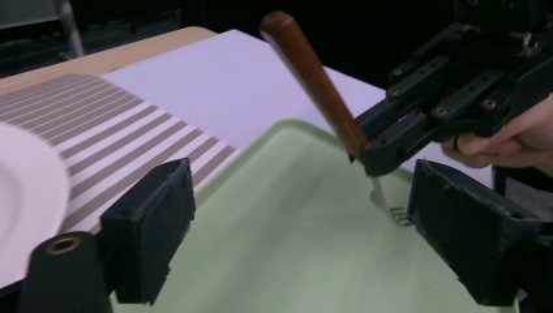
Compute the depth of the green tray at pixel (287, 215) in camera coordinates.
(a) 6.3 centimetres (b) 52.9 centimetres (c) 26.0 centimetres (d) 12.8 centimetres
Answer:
c
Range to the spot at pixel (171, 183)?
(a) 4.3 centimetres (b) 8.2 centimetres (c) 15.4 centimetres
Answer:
b
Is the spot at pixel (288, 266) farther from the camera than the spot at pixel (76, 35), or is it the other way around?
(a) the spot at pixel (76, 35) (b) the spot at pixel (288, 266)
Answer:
a
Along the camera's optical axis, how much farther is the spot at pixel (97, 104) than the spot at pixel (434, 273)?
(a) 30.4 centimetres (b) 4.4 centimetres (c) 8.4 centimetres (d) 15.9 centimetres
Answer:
c
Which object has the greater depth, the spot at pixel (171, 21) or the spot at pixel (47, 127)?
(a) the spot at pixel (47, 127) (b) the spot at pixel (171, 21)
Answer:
b
